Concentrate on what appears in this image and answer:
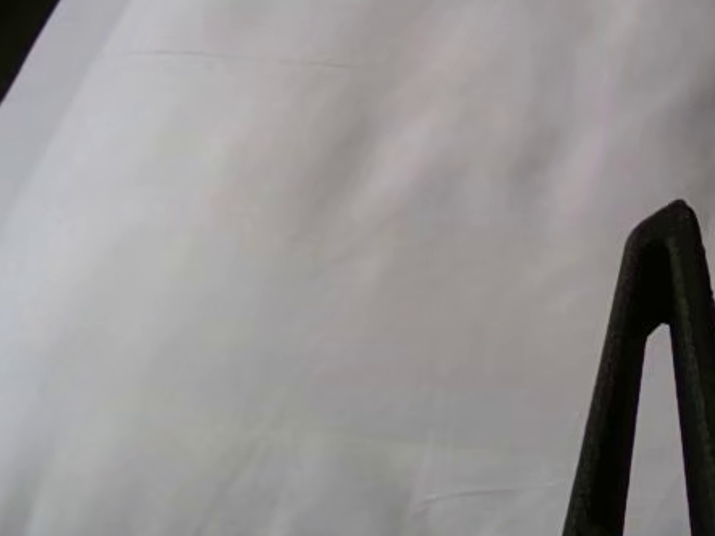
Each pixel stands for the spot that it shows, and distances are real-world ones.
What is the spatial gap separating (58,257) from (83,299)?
22mm

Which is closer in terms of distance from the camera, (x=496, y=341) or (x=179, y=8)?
(x=496, y=341)

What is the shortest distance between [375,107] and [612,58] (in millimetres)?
96

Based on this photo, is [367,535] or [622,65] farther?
[622,65]

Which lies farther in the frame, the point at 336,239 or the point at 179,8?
the point at 179,8

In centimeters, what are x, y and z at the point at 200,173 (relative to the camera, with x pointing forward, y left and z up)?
(38.9, 5.2, 3.2)

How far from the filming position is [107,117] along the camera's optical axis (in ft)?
1.352

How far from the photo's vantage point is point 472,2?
43.5cm

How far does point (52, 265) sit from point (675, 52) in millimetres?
241

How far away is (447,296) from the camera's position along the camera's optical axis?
0.347 m

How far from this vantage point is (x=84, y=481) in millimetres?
335

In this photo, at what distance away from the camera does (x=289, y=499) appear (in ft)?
1.045

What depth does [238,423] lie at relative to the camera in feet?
1.081

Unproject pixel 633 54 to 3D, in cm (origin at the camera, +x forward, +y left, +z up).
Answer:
(41.0, -10.9, 8.6)

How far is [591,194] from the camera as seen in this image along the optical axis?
0.367m

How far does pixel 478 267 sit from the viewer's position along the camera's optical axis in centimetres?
35.3

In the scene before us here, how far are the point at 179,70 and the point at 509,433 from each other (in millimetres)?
196

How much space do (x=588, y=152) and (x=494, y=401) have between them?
109mm

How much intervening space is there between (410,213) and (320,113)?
5.9cm

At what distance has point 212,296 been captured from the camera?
1.171 feet

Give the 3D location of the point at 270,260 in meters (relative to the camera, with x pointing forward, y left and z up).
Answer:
(0.363, 0.027, 0.002)
